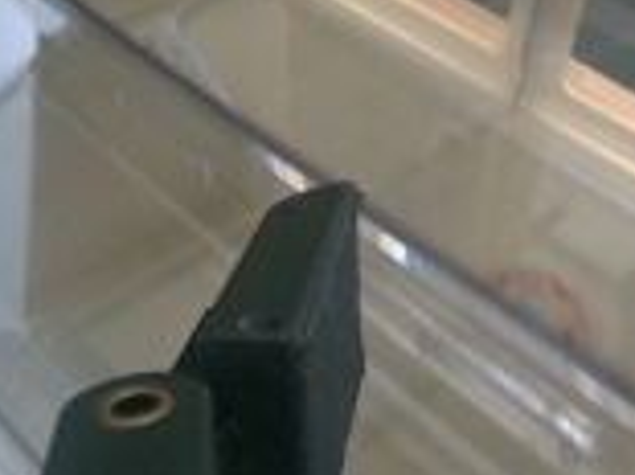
Input: What's the camera depth reading for the surface at (542, 350) (mm)? Digits only.
Output: 111
Input: I'm checking: the surface at (6, 30) further than 790 mm from the camera? Answer yes or no.
Output: No
Input: Given the surface at (309, 239) and the surface at (215, 26), return the one farther from the camera.
Output: surface at (215, 26)
Input: Depth of the surface at (284, 403) from the viewer (mm)? Digits only.
Output: 75
Input: From the camera's point of view, which is nearer: the surface at (243, 317) or the surface at (383, 2)?
Output: surface at (243, 317)
